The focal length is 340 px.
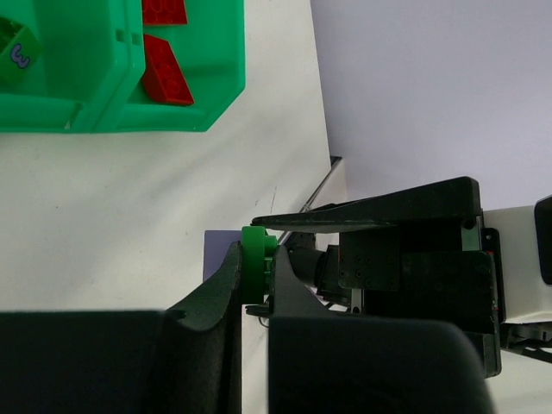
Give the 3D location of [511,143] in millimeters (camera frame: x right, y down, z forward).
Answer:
(399, -111, 564)

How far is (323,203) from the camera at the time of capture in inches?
26.72

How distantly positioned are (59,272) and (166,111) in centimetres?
15.1

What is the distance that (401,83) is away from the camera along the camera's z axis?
587mm

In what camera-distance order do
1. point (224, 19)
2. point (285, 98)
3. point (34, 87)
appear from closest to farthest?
point (34, 87)
point (224, 19)
point (285, 98)

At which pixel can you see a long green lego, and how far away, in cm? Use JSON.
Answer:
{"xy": [256, 266], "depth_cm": 11.6}

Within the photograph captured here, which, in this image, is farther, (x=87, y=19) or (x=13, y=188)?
(x=13, y=188)

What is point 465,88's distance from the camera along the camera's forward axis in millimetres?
546

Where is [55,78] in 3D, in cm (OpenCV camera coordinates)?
(-14.5, -8.6, 22.1)

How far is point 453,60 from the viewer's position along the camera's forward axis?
20.92 inches

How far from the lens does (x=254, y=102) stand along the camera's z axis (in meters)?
0.447

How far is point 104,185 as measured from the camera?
0.920 ft

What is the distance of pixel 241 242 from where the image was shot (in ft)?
0.447

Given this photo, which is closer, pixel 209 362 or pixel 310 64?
pixel 209 362

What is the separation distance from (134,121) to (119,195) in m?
0.074

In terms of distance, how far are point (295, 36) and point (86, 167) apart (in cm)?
38.7

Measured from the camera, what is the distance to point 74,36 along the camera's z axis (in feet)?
0.672

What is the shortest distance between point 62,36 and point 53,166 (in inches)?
3.49
